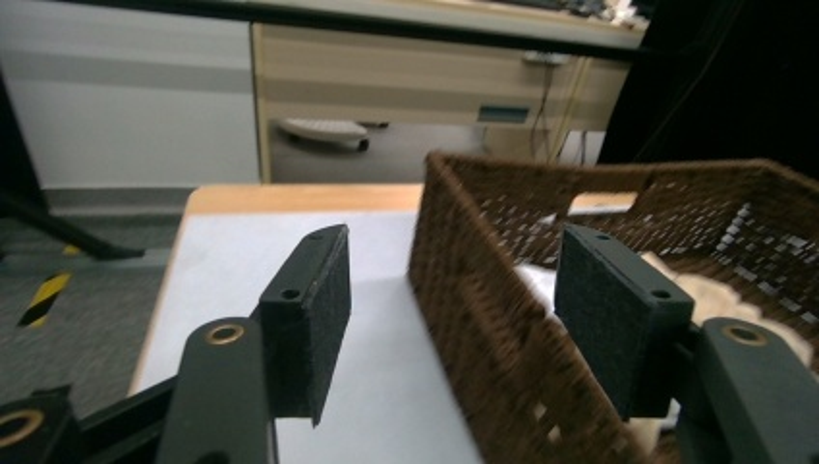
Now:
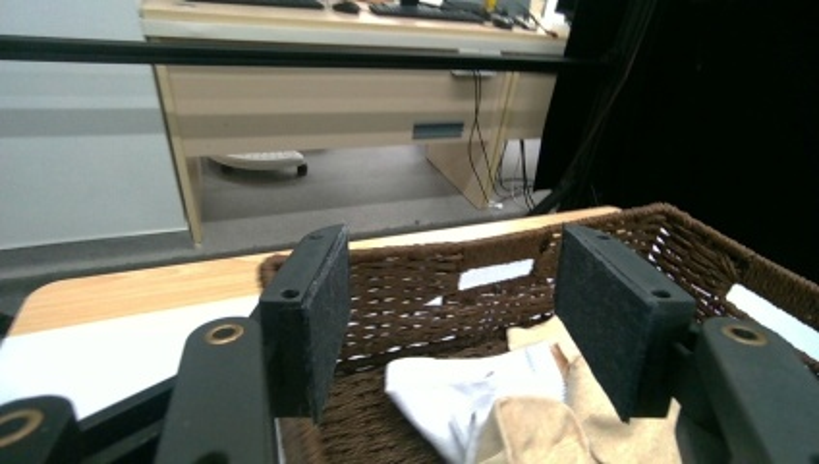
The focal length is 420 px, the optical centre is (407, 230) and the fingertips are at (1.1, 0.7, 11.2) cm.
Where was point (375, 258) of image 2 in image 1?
[512, 167]
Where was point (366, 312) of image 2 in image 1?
[493, 217]
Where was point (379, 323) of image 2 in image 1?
[503, 230]
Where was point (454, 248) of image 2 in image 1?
[574, 170]
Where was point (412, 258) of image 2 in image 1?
[539, 172]
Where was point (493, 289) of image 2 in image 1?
[598, 217]
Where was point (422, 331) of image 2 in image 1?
[533, 246]
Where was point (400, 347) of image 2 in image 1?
[512, 258]
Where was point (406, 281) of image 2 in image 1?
[530, 194]
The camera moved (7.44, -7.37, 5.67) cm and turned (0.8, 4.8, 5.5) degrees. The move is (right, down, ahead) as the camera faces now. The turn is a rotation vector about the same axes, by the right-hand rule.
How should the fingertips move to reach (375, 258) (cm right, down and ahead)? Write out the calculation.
In image 1: (512, 167)
Lens distortion: small
Corrected for the turn = (512, 167) rotated by (-0.8, -4.8, -5.5) degrees = (469, 166)
Disparity in x = 469 - 375 = 94 px
Pixels from centre = 469 - 407 = 62 px
Depth = (focal length · move right - pixels from centre · move ahead) / disparity = (420 · 7.44 - 62 · 5.67) / 94 = (3124.8 - 351.54) / 94 = 2773.26 / 94 = 29.5 cm
Right of the camera = (x - centre x) · depth / focal length = (375 - 407) · 29.5 / 420 = -2.2 cm
Down from the camera = (y - centre y) · depth / focal length = (258 - 230) · 29.5 / 420 = 2.0 cm
Offset = (right, down, depth) - fingertips = (-2.2, 2.0, 29.5) - (1.1, 0.7, 11.2) = (-3.3, 1.3, 18.3) cm
Between the fingers? no
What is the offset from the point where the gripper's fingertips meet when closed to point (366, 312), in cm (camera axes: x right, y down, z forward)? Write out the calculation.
In image 1: (493, 217)
Lens distortion: small
Corrected for the turn = (493, 217) rotated by (-0.8, -4.8, -5.5) degrees = (456, 217)
Disparity in y = 217 - 312 = -95 px
Pixels from centre = 217 - 230 = -13 px
Depth = (focal length · move down - pixels from centre · move ahead) / disparity = (420 · (-7.37) - (-13) · 5.67) / (-95) = (-3095.4 - (-73.71)) / (-95) = -3021.69 / (-95) = 31.8 cm
Right of the camera = (x - centre x) · depth / focal length = (366 - 407) · 31.8 / 420 = -3.1 cm
Down from the camera = (y - centre y) · depth / focal length = (312 - 230) · 31.8 / 420 = 6.2 cm
Offset = (right, down, depth) - fingertips = (-3.1, 6.2, 31.8) - (1.1, 0.7, 11.2) = (-4.2, 5.5, 20.6) cm
Between the fingers? no
